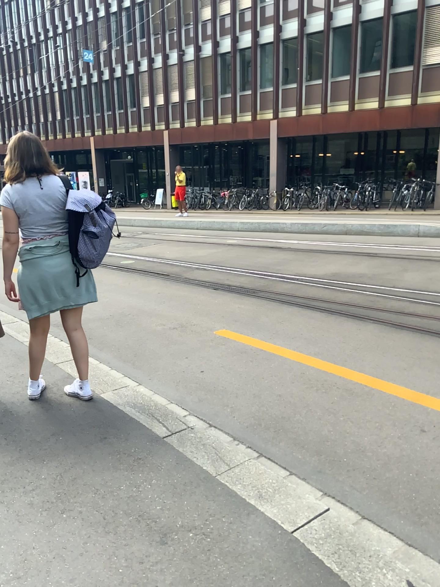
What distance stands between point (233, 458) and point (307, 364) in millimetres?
1516

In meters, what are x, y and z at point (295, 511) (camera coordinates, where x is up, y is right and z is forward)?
(-0.95, 0.32, 2.06)

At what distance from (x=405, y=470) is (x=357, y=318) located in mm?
2544

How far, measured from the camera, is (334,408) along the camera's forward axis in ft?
10.3

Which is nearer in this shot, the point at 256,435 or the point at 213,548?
the point at 213,548

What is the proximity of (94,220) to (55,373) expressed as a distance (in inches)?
56.3

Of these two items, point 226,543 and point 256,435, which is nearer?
point 226,543

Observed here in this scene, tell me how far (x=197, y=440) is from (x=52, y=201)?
1631 mm

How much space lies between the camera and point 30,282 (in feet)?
9.73

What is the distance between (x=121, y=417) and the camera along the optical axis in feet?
9.59

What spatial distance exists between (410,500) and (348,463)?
37 cm

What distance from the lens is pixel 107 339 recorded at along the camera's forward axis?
468cm

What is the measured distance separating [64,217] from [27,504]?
1.61 meters

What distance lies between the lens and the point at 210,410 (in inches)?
126

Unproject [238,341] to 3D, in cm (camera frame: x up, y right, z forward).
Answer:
(-50, 18, 447)

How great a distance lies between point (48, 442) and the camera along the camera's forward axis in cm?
268

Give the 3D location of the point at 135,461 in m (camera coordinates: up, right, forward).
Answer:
(-0.88, -0.43, 2.47)

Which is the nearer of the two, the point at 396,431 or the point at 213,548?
the point at 213,548

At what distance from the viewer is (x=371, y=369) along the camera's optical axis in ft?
12.2

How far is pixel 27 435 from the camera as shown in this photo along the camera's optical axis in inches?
109

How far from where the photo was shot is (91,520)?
2041mm
